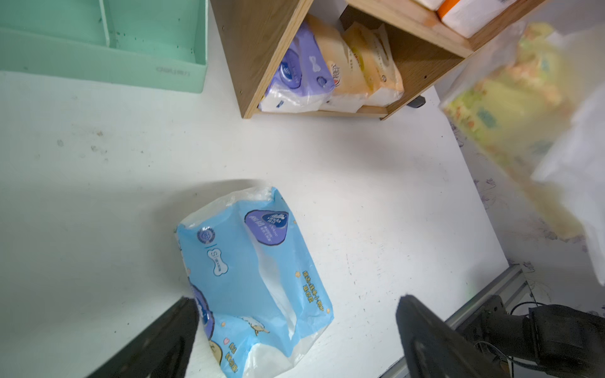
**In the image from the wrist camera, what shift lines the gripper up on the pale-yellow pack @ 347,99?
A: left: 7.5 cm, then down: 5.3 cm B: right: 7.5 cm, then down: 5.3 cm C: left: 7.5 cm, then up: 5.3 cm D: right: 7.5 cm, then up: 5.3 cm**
D

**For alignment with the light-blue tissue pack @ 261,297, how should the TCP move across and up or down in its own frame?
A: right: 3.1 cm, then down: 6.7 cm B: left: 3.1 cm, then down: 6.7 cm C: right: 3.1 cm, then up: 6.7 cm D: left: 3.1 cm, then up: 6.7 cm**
B

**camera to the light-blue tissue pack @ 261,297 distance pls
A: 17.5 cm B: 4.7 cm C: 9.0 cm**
A

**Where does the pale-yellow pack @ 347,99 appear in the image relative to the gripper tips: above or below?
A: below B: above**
B

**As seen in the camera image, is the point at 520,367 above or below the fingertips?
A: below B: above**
A

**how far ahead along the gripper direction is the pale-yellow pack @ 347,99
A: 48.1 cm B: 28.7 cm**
B

